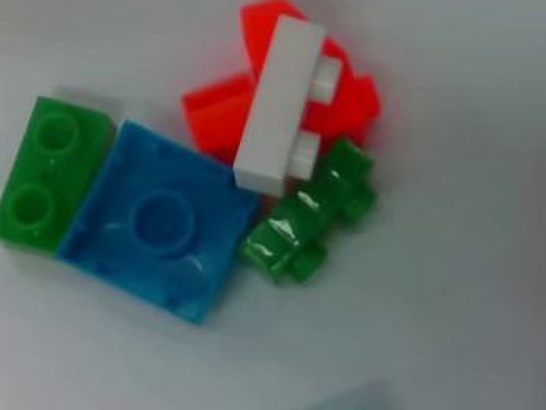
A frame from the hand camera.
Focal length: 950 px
Operator: Checking: how far is the spot at (278, 231) from my camera right now? In mm, please.
Robot: 187 millimeters, roughly.
Operator: From where this photo was taken, how far away is the spot at (104, 308)? In mm, please.
Robot: Its depth is about 196 millimeters.
Operator: Find the depth of the spot at (526, 388). In mm, please.
Robot: About 190 millimeters.
Operator: Measure the straight-line distance from the spot at (35, 103) to the spot at (104, 308). In mm, please.
Robot: It's about 44 millimeters.
Operator: Under 310 millimeters from the camera, the spot at (35, 103)? Reply YES or NO.
Robot: YES.
